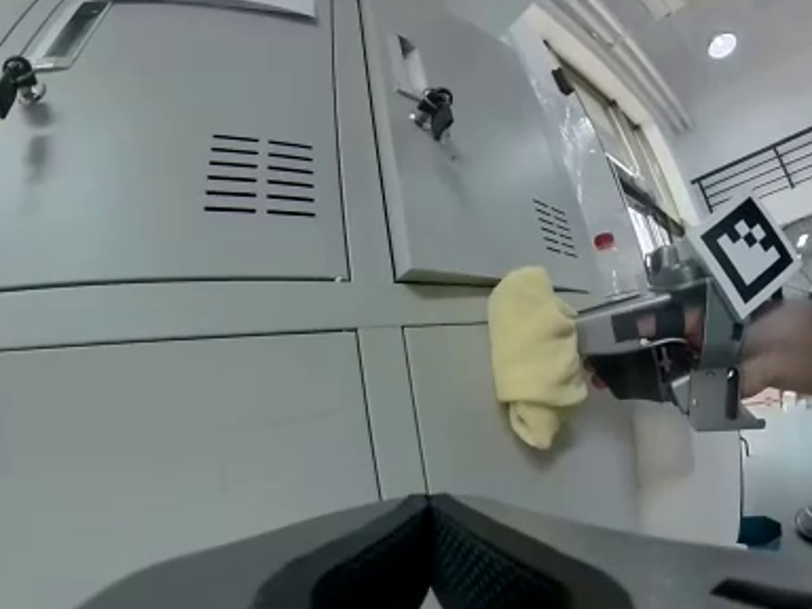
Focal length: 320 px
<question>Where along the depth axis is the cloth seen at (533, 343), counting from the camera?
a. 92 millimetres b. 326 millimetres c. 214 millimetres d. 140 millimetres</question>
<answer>c. 214 millimetres</answer>
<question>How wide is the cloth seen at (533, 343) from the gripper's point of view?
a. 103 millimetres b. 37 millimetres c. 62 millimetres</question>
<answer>c. 62 millimetres</answer>
